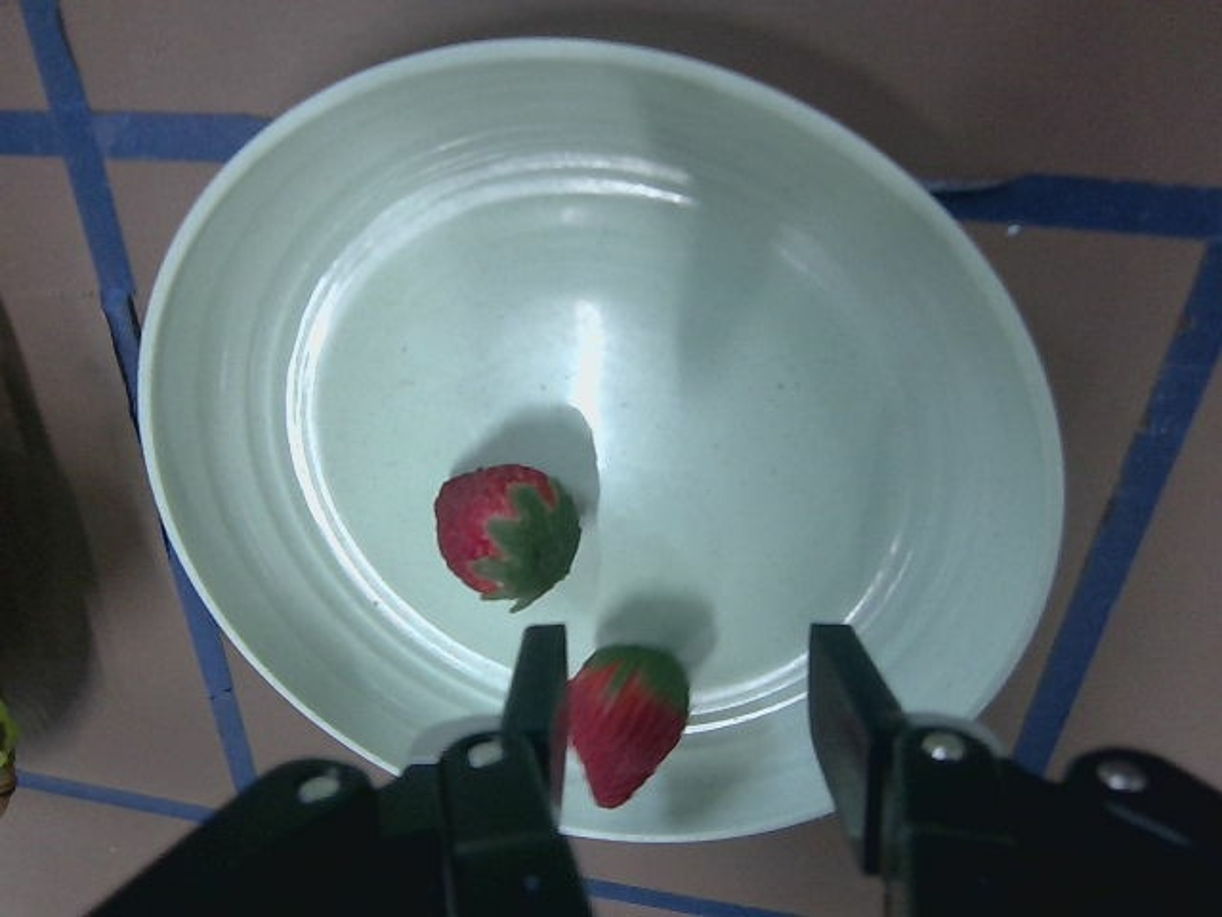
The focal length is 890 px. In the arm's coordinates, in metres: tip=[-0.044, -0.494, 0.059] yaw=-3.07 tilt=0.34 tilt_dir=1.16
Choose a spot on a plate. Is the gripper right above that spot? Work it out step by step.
Plate: pixel (604, 266)
Spot straight below the gripper: (718, 508)
Error right in the image ≈ -0.024 m
Error up in the image ≈ 0.057 m
Image right, in the arm's axes = (cos(yaw), sin(yaw)) = (cos(-3.07), sin(-3.07)) = (-0.997, -0.072)
Image up, in the arm's axes = (-sin(yaw), cos(yaw)) = (0.072, -0.997)
Move = error right · image right + error up · image up = -0.024 · (-0.997, -0.072) + 0.057 · (0.072, -0.997) = (0.028, -0.055) m
Goal = tip + move = (-0.044, -0.494) + (0.028, -0.055) = (-0.016, -0.549) m
Distance to move = √(0.028² + (-0.055)²) = 0.062 m
Lined up (within 0.02 m)? 0.062 ≥ 0.02, so no
